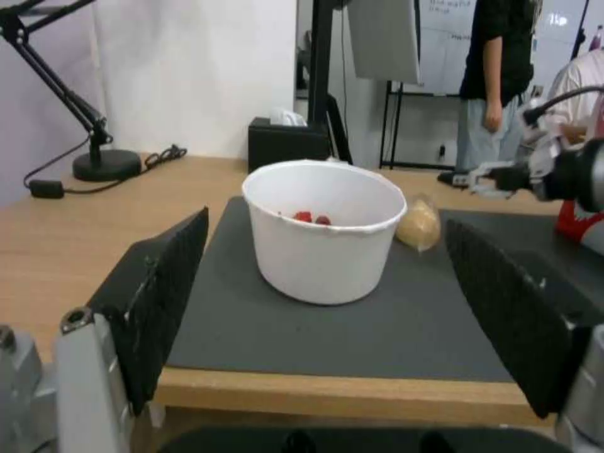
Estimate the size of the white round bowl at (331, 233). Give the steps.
Actual size: about 18.5 cm
Opposite edges: (250, 211), (388, 250)
Size in the image = sqrt((388 - 250)^2 + (250 - 211)^2) = 143 px
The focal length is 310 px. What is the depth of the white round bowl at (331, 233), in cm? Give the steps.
Distance from the camera = focal length * actual size / size in the image = 310 * 18.5 / 143 = 40.1 cm
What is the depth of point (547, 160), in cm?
43.9
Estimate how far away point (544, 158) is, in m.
0.44
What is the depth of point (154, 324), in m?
0.09
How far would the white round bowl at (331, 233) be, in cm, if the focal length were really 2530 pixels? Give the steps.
Distance from the camera = focal length * actual size / size in the image = 2530 * 18.5 / 143 = 327.3 cm
